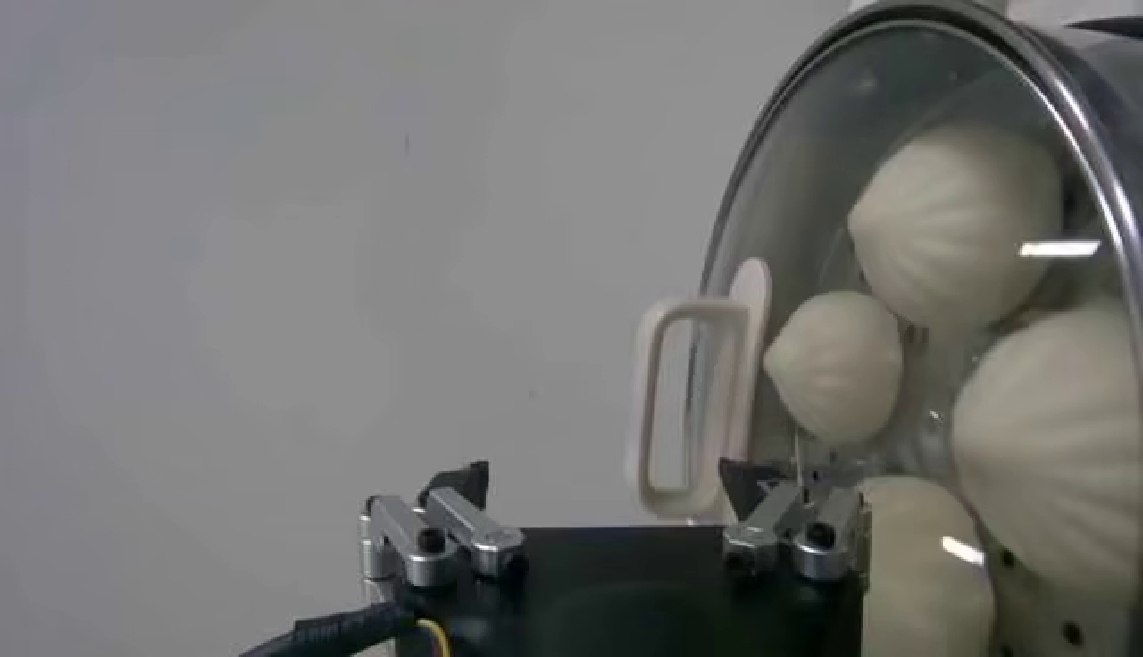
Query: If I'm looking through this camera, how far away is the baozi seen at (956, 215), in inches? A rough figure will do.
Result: It's about 8 in away.
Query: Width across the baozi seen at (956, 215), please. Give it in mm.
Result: I'd say 67 mm.
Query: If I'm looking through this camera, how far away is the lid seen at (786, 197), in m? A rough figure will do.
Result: Maybe 0.30 m.
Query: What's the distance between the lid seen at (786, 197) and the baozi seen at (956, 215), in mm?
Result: About 105 mm, straight-line.
